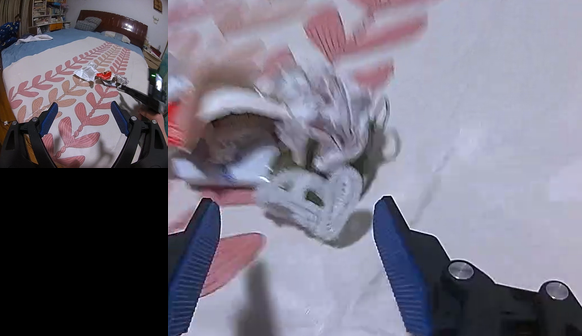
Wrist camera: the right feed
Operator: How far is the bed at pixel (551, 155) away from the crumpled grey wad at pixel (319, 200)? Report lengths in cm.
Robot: 12.3
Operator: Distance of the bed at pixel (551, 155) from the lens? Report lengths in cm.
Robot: 17.1
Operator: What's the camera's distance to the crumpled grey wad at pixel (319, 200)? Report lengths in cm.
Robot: 16.3
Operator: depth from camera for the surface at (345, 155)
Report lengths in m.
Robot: 0.167
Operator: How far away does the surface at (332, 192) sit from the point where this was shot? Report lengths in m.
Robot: 0.161
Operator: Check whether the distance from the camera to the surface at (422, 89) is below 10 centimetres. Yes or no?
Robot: No.
